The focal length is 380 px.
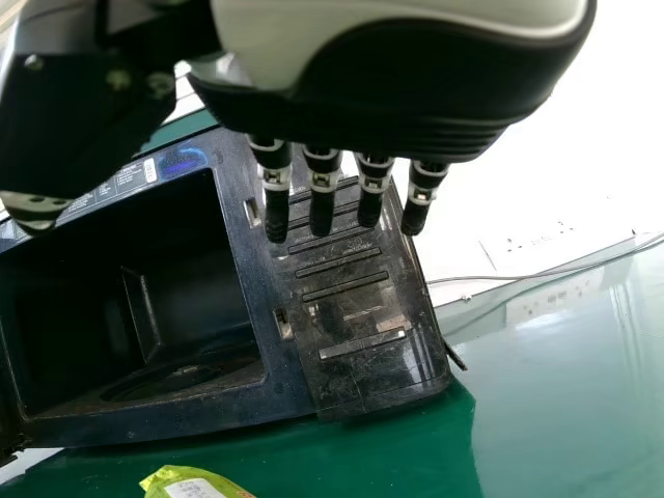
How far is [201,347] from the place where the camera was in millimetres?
552

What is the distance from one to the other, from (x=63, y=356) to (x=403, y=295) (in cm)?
44.3

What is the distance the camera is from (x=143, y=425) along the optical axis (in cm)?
28.3

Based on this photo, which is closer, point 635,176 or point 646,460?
point 646,460

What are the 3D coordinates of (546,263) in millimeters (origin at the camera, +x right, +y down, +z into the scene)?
(360, 69, 628)

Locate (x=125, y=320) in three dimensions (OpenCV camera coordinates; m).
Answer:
(-0.355, 0.153, 0.535)

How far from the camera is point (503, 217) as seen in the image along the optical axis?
672mm

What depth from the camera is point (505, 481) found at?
0.467ft

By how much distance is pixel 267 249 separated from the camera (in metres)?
0.292

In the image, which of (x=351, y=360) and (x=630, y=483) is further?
(x=351, y=360)

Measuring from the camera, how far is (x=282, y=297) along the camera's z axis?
0.925 feet

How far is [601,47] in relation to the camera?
64.5cm

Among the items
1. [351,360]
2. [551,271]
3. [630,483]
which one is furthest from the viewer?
[551,271]

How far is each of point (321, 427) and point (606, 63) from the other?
2.766ft

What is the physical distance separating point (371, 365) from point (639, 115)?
76.5 cm

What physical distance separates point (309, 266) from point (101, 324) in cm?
41.4

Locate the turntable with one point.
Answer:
(185, 381)

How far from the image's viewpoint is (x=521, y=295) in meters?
0.528
